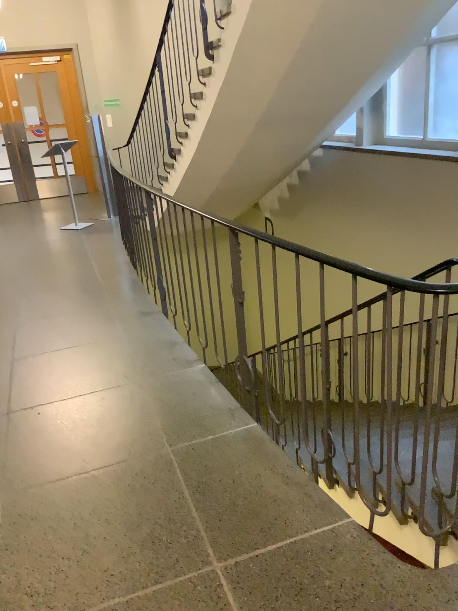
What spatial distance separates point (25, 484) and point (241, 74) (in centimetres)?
307

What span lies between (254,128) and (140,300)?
1797 mm

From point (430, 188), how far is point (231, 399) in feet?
9.60

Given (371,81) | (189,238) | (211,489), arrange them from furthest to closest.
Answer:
1. (371,81)
2. (189,238)
3. (211,489)

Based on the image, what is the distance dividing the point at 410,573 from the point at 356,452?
77 centimetres

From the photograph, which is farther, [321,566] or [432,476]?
[432,476]

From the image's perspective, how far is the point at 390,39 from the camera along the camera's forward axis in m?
3.64

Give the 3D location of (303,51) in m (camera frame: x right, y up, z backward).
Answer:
(0.51, 1.72, -3.57)

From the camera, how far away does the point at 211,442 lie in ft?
7.60

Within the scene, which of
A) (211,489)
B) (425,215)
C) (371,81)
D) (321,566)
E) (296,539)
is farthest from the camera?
(425,215)

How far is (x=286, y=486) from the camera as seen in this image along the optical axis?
2.01 meters

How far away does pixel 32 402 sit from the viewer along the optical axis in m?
2.77

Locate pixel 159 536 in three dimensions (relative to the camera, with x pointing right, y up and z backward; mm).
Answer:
(-240, -801, -1835)

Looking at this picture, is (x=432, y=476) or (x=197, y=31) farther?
(x=197, y=31)

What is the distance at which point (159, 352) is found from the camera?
10.5 feet

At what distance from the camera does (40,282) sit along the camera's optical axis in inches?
184

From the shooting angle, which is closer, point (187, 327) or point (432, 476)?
point (432, 476)

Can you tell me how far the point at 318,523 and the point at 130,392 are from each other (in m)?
1.30

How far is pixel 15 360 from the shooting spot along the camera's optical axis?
10.8ft

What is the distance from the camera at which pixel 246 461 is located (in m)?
2.17

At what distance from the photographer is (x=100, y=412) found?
262 centimetres

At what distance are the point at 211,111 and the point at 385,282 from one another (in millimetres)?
3176

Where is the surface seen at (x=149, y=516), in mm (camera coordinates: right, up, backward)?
(-289, -769, -1927)
